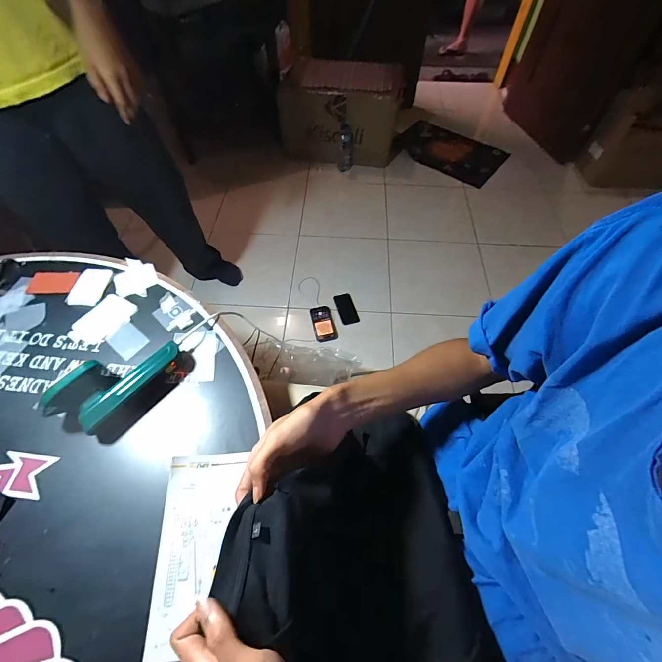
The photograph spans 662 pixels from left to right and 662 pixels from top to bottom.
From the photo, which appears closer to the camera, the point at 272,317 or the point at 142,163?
the point at 142,163

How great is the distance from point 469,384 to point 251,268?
106.9 cm

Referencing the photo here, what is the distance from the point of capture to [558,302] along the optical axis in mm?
293

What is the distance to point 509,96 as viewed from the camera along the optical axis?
214.9cm

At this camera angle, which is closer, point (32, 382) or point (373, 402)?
point (373, 402)

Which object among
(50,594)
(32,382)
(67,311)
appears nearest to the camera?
(50,594)

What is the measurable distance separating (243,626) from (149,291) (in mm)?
552

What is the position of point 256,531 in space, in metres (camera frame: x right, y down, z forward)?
(-0.068, 0.183, 0.303)

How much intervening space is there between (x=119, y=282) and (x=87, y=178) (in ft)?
1.37

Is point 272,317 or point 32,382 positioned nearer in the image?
point 32,382

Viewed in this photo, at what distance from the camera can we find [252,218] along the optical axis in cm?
150.7

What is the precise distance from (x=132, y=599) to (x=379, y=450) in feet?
1.15

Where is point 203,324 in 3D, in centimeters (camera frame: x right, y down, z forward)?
(-22.4, -1.2, 58.2)

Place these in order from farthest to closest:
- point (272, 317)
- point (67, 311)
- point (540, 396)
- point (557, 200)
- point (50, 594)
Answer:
point (557, 200) > point (272, 317) > point (67, 311) > point (50, 594) > point (540, 396)

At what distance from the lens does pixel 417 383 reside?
0.43m

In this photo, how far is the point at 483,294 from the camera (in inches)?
58.88

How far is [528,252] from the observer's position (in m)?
1.44

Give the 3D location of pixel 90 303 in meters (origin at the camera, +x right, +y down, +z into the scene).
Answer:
(-0.443, -0.051, 0.610)

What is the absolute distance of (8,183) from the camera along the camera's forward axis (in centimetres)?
75.6

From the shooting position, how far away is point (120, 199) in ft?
3.09

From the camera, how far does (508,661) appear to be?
36.7cm

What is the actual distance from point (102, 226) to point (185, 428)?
0.78m

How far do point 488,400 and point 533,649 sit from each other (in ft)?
1.03
